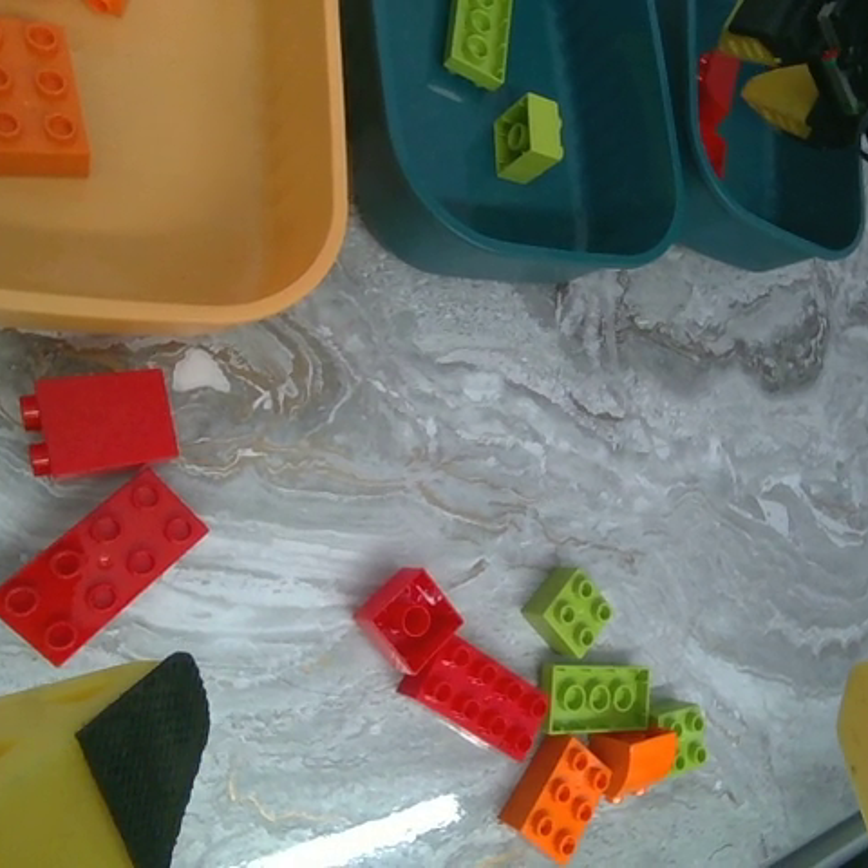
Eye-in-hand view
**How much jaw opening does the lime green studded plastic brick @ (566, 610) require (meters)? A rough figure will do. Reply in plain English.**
The real width of the lime green studded plastic brick @ (566, 610) is roughly 0.04m.

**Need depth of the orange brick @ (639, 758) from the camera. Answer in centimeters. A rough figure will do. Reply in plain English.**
The camera is separated from the orange brick @ (639, 758) by 34cm.

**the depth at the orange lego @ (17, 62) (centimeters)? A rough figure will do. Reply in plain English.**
Relative to the camera, the orange lego @ (17, 62) sits at a depth of 24cm.

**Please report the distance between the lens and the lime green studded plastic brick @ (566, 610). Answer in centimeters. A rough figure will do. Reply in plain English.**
The distance between the lens and the lime green studded plastic brick @ (566, 610) is 34cm.

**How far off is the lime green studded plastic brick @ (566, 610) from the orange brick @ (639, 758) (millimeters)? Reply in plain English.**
The 3D distance between the orange brick @ (639, 758) and the lime green studded plastic brick @ (566, 610) comes to 80mm.

